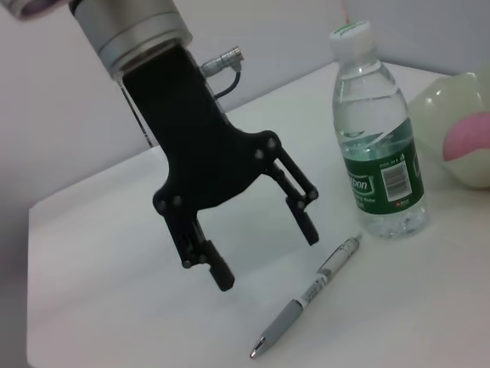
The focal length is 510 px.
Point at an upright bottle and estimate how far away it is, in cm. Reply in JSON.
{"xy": [379, 152], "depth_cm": 40.6}
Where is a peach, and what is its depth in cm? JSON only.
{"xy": [481, 137], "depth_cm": 44.5}
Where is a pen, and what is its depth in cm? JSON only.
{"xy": [307, 294], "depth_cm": 41.1}
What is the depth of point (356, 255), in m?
0.449
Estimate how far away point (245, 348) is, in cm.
39.6
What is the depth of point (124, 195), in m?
0.725
